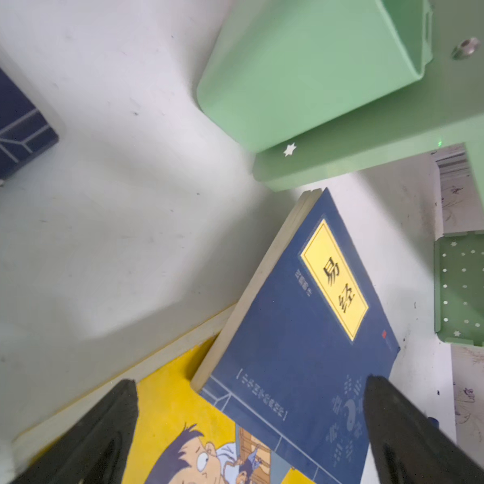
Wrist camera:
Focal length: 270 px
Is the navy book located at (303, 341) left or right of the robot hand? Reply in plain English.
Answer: That's right.
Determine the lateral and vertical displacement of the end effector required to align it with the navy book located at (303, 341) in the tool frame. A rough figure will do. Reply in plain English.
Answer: Shift 3 cm right and 4 cm down.
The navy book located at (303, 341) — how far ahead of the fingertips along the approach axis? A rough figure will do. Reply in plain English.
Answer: 6 cm from the fingertips.
